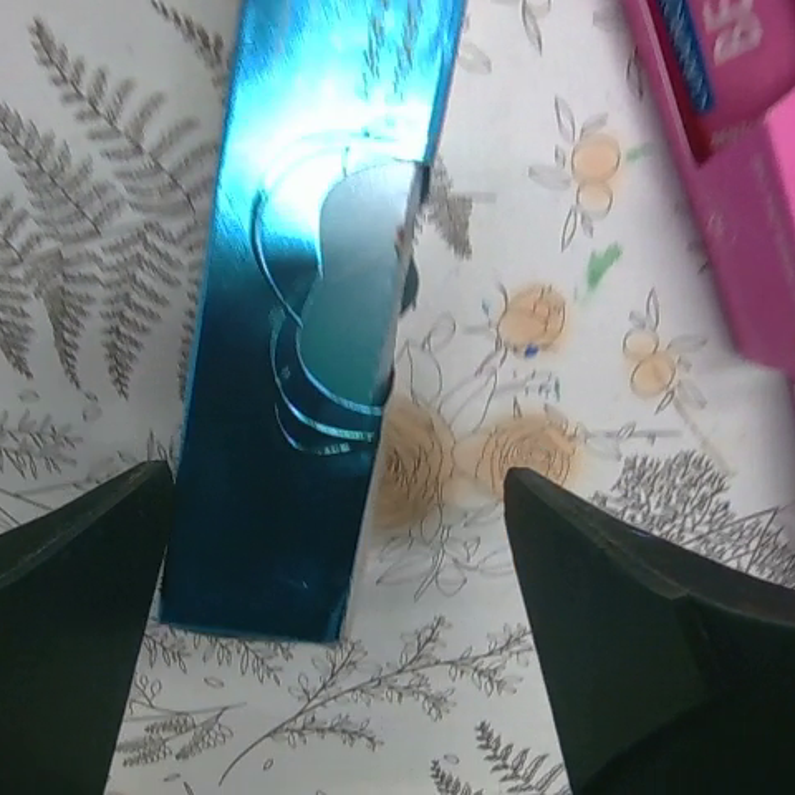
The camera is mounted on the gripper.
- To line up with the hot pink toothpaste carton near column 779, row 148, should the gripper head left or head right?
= right
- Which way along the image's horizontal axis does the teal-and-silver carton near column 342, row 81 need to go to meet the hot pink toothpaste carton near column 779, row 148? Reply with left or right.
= right
